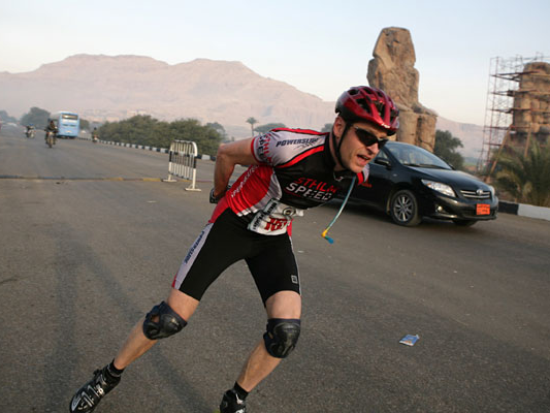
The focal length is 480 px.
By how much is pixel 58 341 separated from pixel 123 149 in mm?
40552

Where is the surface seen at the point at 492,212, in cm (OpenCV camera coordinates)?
(423, 11, 921)

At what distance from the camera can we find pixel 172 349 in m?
3.43

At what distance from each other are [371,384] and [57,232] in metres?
5.54

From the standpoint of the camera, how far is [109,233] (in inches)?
281

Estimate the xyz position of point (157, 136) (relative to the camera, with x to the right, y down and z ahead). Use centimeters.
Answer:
(-1751, -1037, 7111)

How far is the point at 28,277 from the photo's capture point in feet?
16.1

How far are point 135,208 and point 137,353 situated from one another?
7.51m

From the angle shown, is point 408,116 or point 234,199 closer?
point 234,199

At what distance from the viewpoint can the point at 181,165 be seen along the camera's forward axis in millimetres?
14944

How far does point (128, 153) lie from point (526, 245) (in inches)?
1147

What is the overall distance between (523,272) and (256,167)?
5.19m

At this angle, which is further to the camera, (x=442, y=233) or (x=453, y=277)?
(x=442, y=233)

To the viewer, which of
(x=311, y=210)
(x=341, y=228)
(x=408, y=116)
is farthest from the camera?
(x=408, y=116)

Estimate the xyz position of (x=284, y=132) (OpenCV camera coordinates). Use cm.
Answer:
(5, -41, 266)

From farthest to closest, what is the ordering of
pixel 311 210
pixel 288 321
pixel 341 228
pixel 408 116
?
pixel 408 116, pixel 311 210, pixel 341 228, pixel 288 321

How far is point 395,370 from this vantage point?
3312mm

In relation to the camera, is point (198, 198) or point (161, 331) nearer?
point (161, 331)

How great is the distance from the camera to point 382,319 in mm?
4288

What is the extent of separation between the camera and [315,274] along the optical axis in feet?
18.6

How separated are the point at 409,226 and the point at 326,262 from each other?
12.4 ft

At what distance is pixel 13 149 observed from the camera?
26.7 m

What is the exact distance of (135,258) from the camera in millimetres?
5837
